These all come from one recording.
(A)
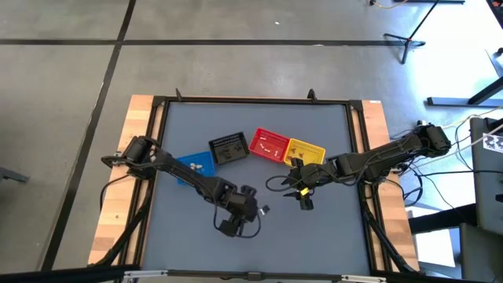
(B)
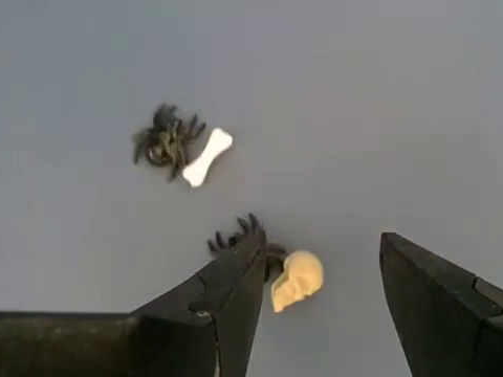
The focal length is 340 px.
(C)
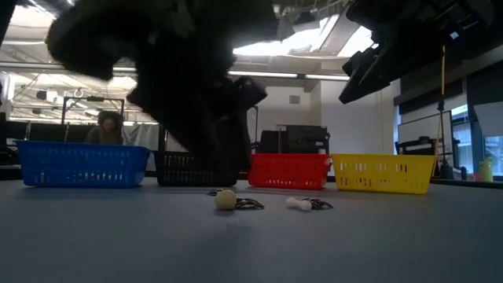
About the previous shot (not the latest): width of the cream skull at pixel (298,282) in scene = 2cm
